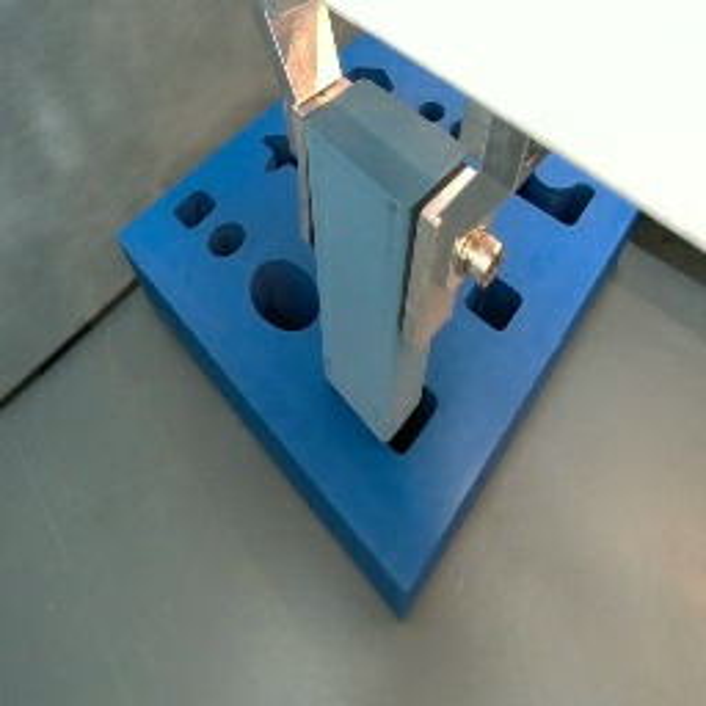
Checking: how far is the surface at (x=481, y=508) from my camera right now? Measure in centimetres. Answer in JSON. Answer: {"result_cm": 22.1}
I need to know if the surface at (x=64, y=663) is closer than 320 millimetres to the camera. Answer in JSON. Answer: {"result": true}
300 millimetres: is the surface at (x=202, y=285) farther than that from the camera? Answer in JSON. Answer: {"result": false}
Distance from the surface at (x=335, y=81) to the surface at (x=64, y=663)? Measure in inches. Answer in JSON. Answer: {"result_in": 9.0}
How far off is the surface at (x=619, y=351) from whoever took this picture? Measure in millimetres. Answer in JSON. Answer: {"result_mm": 256}
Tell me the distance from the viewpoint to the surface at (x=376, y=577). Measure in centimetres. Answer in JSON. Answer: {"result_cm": 18.9}
